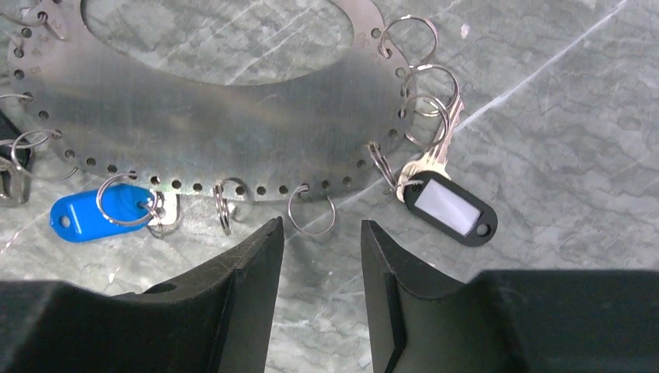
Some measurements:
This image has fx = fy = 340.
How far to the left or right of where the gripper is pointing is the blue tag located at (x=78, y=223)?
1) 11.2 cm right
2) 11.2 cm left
2

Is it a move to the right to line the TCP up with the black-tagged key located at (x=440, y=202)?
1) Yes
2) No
1

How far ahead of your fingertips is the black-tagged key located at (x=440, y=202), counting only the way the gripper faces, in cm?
1.2 cm

